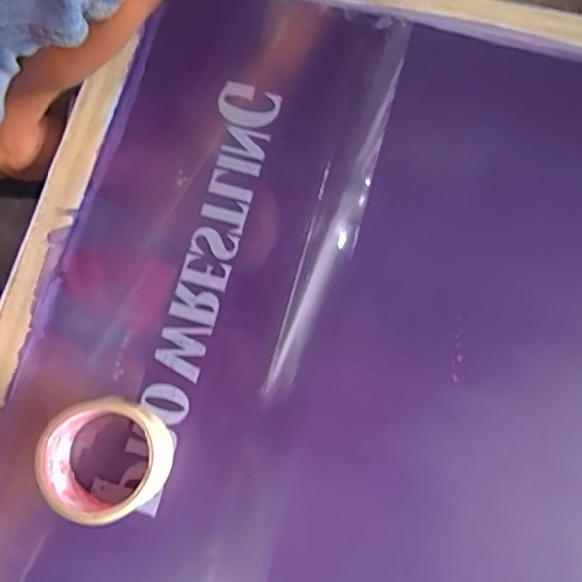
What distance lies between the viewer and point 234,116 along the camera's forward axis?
0.53 m

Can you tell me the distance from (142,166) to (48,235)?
0.553 feet

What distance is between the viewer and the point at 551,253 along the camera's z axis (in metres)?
0.51

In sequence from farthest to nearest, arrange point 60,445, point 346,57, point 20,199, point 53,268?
point 20,199
point 346,57
point 53,268
point 60,445

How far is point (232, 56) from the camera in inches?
22.70

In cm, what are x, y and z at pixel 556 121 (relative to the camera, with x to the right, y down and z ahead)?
(24.6, -15.7, 52.6)

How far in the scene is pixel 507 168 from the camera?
21.00 inches

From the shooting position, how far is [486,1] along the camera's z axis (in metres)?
0.54

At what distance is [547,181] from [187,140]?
0.37 m

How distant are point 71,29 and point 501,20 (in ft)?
1.40

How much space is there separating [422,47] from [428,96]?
4.6cm

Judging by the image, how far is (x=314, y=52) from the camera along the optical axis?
21.87 inches

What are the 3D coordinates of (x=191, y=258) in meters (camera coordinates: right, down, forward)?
(-0.088, -0.028, 0.500)

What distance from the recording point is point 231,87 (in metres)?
0.54

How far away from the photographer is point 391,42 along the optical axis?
546 millimetres

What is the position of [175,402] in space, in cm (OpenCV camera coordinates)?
(-9.7, 9.3, 47.6)

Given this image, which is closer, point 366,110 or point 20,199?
point 366,110

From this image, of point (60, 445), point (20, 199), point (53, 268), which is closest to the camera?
point (60, 445)

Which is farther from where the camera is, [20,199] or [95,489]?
[20,199]

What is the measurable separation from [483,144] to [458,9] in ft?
0.43

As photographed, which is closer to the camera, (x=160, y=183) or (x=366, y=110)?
(x=366, y=110)

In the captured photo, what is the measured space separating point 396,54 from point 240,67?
157mm

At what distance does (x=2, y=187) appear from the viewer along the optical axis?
2.025 feet
